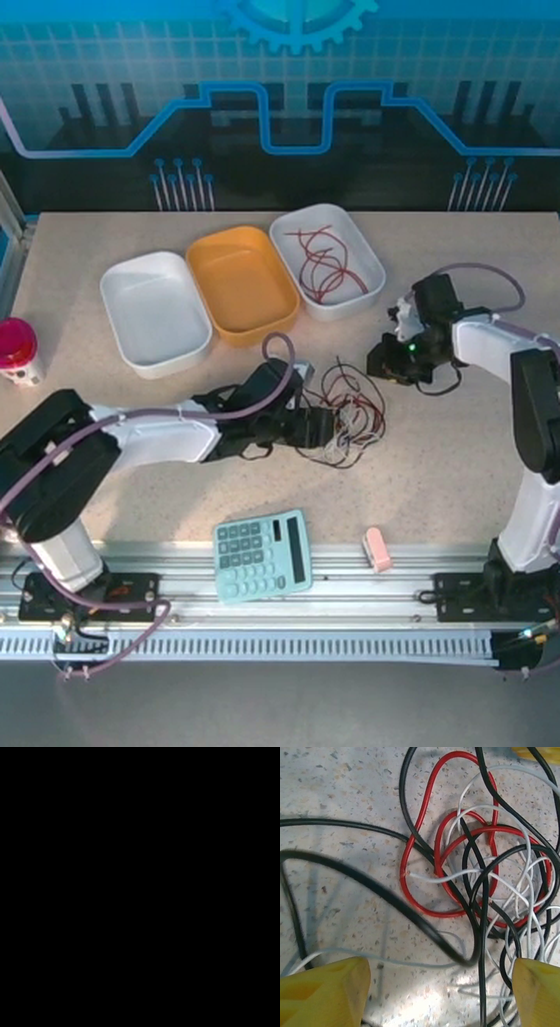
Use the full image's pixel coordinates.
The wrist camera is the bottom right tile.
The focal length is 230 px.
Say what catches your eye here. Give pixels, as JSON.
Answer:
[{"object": "black cable", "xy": [368, 884]}]

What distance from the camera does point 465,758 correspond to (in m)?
0.16

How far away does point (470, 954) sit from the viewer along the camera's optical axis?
14.0 cm

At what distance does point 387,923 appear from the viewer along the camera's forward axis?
0.12m

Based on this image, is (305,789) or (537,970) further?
(305,789)

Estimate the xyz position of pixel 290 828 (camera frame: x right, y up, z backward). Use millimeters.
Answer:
(-62, 28, -114)

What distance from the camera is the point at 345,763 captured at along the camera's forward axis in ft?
0.41

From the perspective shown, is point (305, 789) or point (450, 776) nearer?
point (305, 789)

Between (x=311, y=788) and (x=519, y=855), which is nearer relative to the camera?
(x=311, y=788)

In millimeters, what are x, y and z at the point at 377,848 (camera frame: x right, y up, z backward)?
(-23, 21, -127)

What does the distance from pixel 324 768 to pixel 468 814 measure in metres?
0.09

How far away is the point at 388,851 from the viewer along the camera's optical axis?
129 millimetres

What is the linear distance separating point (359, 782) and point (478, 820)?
0.08 meters

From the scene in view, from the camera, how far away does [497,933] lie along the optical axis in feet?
0.47

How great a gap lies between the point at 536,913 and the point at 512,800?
86 mm

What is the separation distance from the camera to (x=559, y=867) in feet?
0.47

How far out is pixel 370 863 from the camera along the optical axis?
12.5 cm

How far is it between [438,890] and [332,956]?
6.7 centimetres
